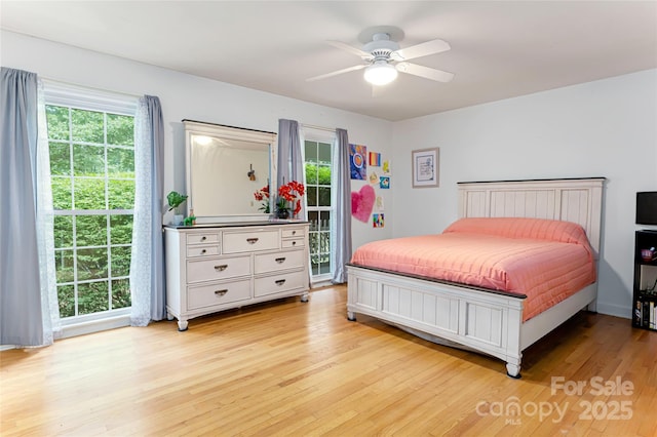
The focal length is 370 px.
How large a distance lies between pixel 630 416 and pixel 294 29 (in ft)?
10.6

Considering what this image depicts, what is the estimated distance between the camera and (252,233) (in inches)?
148

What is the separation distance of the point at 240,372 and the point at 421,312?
149 cm

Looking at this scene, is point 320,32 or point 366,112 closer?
point 320,32

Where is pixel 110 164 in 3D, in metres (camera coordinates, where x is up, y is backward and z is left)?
(0.51, -3.44, 2.06)

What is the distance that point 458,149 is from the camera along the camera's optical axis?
5.09 m

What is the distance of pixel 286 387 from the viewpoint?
2.33 m

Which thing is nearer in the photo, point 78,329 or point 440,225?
point 78,329

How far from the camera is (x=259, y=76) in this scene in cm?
378

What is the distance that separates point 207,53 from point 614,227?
4349 mm

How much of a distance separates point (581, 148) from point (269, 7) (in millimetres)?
3595

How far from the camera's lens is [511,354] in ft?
8.10

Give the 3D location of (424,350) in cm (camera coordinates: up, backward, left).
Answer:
(-105, -291, -76)

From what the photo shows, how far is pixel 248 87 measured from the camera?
164 inches

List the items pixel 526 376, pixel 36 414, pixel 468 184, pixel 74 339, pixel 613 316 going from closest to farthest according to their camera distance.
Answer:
1. pixel 36 414
2. pixel 526 376
3. pixel 74 339
4. pixel 613 316
5. pixel 468 184

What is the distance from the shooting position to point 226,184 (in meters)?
3.99

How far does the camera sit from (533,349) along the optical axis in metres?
2.92

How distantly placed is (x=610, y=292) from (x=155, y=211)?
4.70 m

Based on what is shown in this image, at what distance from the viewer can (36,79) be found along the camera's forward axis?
2869 millimetres

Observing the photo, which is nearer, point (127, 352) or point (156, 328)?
point (127, 352)

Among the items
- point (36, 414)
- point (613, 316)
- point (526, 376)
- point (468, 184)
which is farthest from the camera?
point (468, 184)

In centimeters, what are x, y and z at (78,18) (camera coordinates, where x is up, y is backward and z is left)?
(142, -259, 177)

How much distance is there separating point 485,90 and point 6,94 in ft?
14.8
